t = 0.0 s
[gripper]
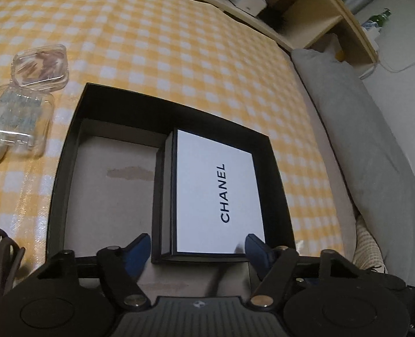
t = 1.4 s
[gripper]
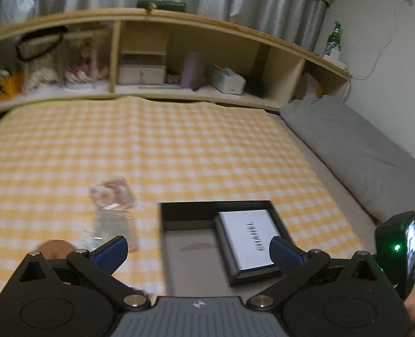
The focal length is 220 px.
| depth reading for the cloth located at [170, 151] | 20.3 in |
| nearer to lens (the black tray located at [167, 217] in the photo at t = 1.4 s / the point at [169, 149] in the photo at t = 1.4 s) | the black tray located at [167, 217] in the photo at t = 1.4 s |
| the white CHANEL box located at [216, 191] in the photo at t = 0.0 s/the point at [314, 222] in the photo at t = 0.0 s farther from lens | the point at [314, 222] in the photo at t = 0.0 s |
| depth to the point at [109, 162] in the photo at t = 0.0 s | 7.5 in |
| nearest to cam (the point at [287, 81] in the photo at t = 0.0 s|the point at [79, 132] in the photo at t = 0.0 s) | the point at [79, 132] in the photo at t = 0.0 s |
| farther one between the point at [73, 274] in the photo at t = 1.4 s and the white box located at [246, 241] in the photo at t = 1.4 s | the white box located at [246, 241] in the photo at t = 1.4 s |
